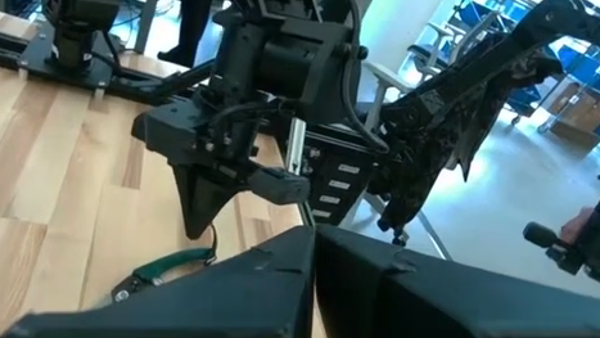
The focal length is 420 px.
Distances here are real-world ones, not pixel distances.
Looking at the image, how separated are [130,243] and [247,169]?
0.178m

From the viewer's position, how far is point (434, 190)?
9.649ft

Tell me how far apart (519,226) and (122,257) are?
10.526 ft

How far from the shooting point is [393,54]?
14.437ft

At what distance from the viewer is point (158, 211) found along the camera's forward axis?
19.55 inches

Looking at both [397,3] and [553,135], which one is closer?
[397,3]

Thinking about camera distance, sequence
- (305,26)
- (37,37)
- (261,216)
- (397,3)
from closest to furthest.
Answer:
1. (305,26)
2. (261,216)
3. (37,37)
4. (397,3)

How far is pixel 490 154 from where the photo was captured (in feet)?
13.412

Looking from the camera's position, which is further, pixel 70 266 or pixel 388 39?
pixel 388 39

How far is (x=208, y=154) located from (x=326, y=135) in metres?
0.517

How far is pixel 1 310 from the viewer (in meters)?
0.329

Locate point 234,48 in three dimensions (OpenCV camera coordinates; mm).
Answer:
(-57, -103, 355)

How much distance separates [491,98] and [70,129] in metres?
1.561

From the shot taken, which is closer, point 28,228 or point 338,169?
point 28,228

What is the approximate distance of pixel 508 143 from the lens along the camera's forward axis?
468.5 cm

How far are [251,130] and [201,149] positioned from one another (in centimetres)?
5.6

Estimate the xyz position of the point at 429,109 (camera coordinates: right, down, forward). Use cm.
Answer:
(24.7, -11.3, 81.5)

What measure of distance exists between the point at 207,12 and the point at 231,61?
1.972 meters

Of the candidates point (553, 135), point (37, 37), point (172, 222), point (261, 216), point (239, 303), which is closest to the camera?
point (239, 303)

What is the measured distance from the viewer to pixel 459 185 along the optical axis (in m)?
3.181

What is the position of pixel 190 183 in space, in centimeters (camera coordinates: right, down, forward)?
(-9.9, 1.3, 36.9)

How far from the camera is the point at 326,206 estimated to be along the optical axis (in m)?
0.891

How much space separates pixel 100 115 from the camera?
23.52 inches
